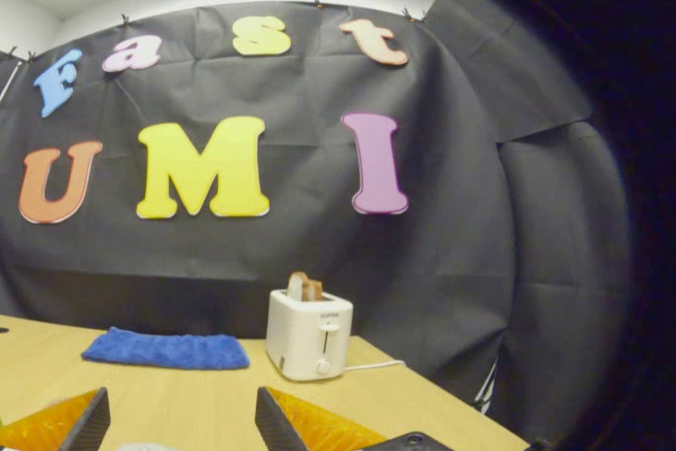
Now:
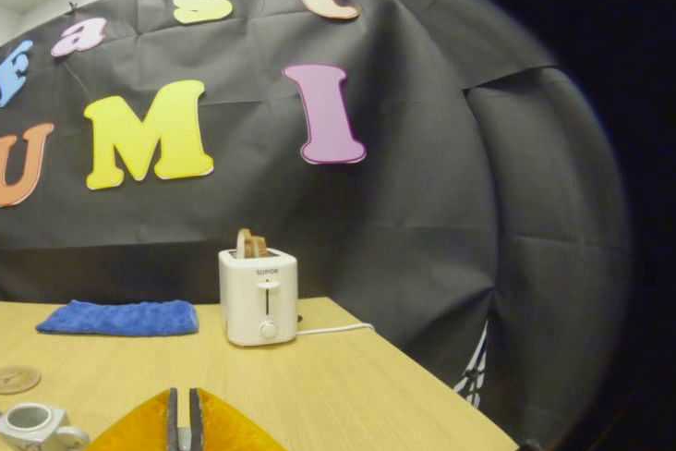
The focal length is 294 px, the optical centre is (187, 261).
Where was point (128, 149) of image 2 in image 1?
[184, 181]
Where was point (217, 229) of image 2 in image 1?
[269, 270]
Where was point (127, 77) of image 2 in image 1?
[185, 104]
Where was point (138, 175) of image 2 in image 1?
[193, 208]
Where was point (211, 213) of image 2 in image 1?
[263, 253]
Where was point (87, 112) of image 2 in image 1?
[141, 136]
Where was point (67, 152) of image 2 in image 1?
[116, 174]
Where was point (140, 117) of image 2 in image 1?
[198, 150]
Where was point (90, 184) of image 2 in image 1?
[141, 212]
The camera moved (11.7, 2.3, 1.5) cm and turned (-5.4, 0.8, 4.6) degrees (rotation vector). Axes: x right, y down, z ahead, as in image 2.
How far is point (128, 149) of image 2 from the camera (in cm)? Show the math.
Match in image 1: (184, 181)
Lens distortion: too large to triangulate
Depth by eye ≈ 74.1 cm
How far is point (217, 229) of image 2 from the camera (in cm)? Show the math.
Match in image 1: (269, 270)
Lens distortion: small
Without the rotation = (269, 270) rotated by (5.4, -0.8, -4.6) degrees = (264, 236)
Shift in x = 264 − 217 = 47 px
Pixels from centre = 264 − 187 = 77 px
Depth = (focal length × move right − pixels from centre × move ahead) ÷ shift = (294 × 11.7 − 77 × 1.5) ÷ 47 = (3439.8 − 115.5) ÷ 47 = 3324.3 ÷ 47 = 70.7 cm
